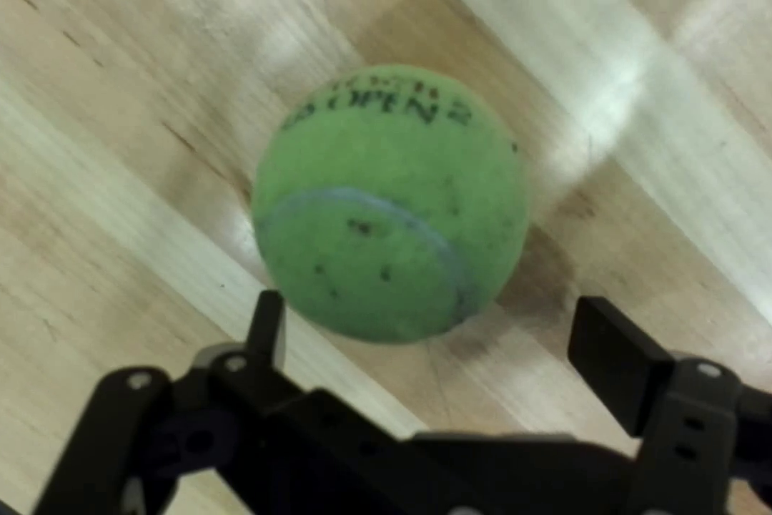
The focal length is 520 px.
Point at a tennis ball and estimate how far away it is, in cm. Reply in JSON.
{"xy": [390, 212], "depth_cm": 9.3}
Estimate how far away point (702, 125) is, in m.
0.141
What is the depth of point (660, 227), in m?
0.155
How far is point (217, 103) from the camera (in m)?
0.164
